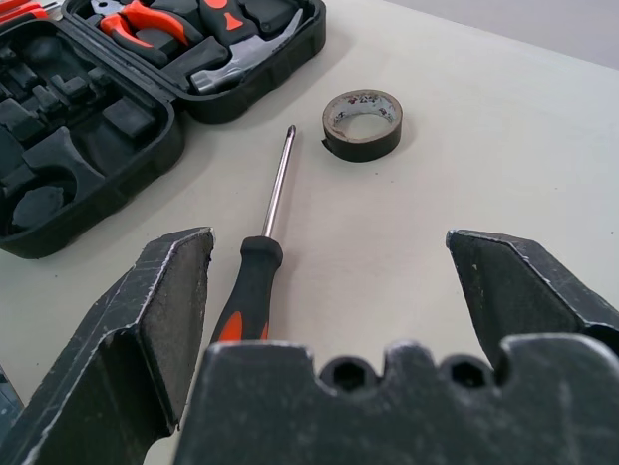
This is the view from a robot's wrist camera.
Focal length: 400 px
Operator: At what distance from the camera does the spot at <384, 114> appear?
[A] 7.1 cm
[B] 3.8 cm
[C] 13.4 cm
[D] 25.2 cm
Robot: D
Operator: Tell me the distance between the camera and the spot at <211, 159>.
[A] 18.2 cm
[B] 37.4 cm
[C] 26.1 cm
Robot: C
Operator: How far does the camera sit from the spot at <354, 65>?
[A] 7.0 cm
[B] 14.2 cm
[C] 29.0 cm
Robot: C
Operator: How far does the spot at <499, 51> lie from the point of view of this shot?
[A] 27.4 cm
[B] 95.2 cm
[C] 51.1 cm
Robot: A
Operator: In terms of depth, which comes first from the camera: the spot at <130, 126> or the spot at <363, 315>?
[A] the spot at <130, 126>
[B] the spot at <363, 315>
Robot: B
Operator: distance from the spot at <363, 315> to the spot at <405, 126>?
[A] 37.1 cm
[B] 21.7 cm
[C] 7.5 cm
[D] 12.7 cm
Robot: D
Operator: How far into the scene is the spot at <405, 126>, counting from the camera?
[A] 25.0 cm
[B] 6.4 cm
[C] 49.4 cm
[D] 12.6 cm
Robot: A
